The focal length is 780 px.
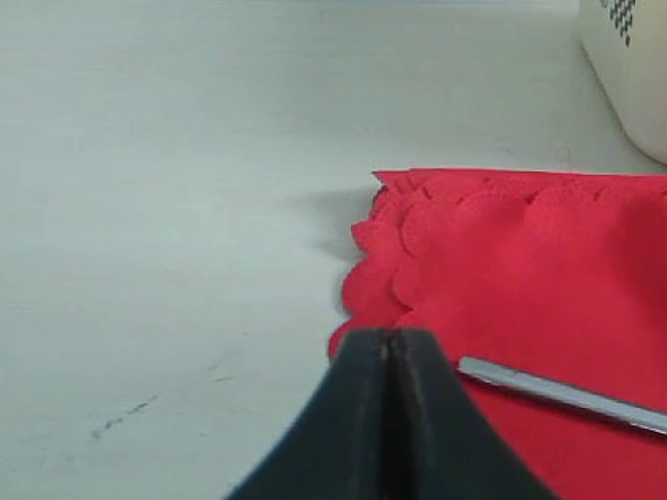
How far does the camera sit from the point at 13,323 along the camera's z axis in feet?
1.255

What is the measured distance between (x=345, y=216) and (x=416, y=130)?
10.1 cm

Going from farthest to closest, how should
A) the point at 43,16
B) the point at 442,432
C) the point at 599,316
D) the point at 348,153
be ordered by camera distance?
the point at 43,16, the point at 348,153, the point at 599,316, the point at 442,432

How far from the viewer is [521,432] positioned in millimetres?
310

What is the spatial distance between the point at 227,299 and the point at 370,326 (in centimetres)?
7.2

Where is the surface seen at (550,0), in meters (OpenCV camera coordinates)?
(0.187, -0.216, 0.652)

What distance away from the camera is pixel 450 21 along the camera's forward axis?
63.1 cm

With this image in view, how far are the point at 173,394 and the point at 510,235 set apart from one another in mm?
181

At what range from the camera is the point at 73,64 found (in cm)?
58.6

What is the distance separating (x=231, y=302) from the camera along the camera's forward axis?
0.384m

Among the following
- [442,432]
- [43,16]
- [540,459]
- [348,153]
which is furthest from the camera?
[43,16]

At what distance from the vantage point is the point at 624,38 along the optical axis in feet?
1.503

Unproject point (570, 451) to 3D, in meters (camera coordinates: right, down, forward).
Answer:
(0.090, 0.076, 0.301)

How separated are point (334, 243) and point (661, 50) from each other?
21.2cm

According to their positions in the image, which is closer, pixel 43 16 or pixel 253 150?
pixel 253 150

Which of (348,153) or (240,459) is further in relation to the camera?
(348,153)

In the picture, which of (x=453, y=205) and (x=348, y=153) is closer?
(x=453, y=205)

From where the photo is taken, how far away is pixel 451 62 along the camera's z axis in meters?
0.574

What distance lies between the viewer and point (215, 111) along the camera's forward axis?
0.526 meters

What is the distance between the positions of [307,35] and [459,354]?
1.175ft

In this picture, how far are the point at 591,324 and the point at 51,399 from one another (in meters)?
0.236

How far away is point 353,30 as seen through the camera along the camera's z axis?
24.56 inches

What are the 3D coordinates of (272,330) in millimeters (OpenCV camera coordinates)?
(-28, 37, 368)
